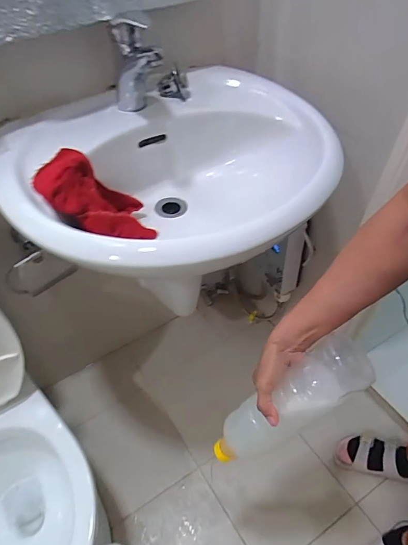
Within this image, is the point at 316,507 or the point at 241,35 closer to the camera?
the point at 241,35

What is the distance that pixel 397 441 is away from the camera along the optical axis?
3.332 ft

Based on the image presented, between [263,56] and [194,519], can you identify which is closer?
[263,56]

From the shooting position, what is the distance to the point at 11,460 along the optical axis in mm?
782

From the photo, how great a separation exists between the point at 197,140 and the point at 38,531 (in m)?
0.88

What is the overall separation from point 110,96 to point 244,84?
0.25 m

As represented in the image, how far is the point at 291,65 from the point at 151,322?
31.46 inches

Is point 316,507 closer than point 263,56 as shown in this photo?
No

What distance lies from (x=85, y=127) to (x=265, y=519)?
0.99 metres

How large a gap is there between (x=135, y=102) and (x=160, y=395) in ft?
2.74

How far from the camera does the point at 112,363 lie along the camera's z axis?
45.43 inches

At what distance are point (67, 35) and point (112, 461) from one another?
0.98 meters

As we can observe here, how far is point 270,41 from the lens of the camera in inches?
31.54

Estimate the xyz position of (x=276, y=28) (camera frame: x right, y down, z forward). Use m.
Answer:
(0.144, -0.487, 0.789)

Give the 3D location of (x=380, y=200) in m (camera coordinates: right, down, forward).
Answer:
(0.312, -0.122, 0.673)

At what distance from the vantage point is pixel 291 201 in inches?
19.48

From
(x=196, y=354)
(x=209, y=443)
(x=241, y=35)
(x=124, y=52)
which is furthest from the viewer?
(x=196, y=354)

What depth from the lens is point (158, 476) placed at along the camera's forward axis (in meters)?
0.96

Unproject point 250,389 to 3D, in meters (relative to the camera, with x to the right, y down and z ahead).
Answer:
(0.146, 0.389, 1.155)

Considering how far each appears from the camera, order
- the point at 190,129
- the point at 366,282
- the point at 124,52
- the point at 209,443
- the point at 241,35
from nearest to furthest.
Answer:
the point at 366,282, the point at 124,52, the point at 190,129, the point at 241,35, the point at 209,443

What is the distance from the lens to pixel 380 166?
28.76 inches

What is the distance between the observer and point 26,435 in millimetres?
699

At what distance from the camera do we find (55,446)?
0.71 m
